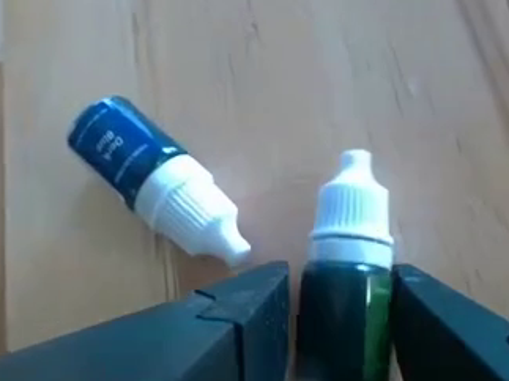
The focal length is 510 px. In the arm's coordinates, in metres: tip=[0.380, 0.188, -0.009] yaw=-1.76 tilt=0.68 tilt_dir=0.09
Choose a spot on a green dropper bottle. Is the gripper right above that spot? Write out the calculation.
Green dropper bottle: pixel (347, 298)
Going straight down, the gripper lands at: (346, 284)
Gap right in the image ≈ 0.002 m
Gap up in the image ≈ -0.005 m
Image right, in the arm's axes = (cos(yaw), sin(yaw)) = (cos(-1.76), sin(-1.76)) = (-0.188, -0.982)
Image up, in the arm's axes = (-sin(yaw), cos(yaw)) = (0.982, -0.188)
Move = gap right × image right + gap up × image up = 0.002 × (-0.188, -0.982) + (-0.005) × (0.982, -0.188) = (-0.005, -0.001) m
Goal = tip + move = (0.380, 0.188) + (-0.005, -0.001) = (0.375, 0.187) m
Distance to move = √((-0.005)² + (-0.001)²) = 0.005 m
Lined up (within 0.02 m)? 0.005 < 0.02, so yes
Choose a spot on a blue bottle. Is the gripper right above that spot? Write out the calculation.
Blue bottle: pixel (134, 161)
Going straight down, the gripper lands at: (346, 284)
Gap right in the image ≈ -0.042 m
Gap up in the image ≈ 0.024 m
Image right, in the arm's axes = (cos(yaw), sin(yaw)) = (cos(-1.76), sin(-1.76)) = (-0.188, -0.982)
Image up, in the arm's axes = (-sin(yaw), cos(yaw)) = (0.982, -0.188)
Move = gap right × image right + gap up × image up = -0.042 × (-0.188, -0.982) + 0.024 × (0.982, -0.188) = (0.031, 0.037) m
Goal = tip + move = (0.380, 0.188) + (0.031, 0.037) = (0.411, 0.225) m
Distance to move = √(0.031² + 0.037²) = 0.048 m
Lined up (within 0.02 m)? 0.048 ≥ 0.02, so no
